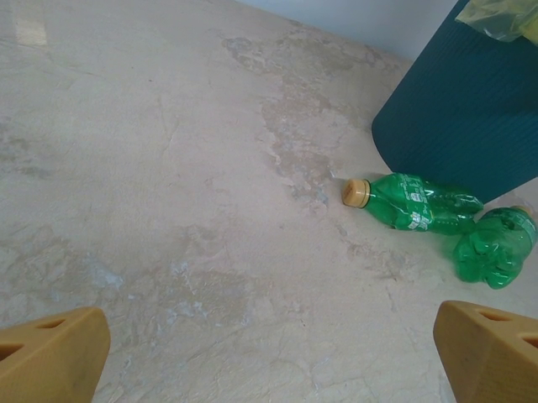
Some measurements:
If the yellow cap @ (356,192) were used as a stand-in for the size of the green bottle @ (406,201), would that underestimate or overestimate the size of the green bottle @ (406,201)? Format: JSON
Answer: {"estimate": "underestimate"}
If the green bottle @ (406,201) were used as a stand-in for the size of the yellow cap @ (356,192), would that overestimate or underestimate the size of the yellow cap @ (356,192)? Format: JSON
Answer: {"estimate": "overestimate"}
Is the strip of image to the left of the yellow cap @ (356,192) narrower than the strip to its right? Format: JSON
Answer: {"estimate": "no"}
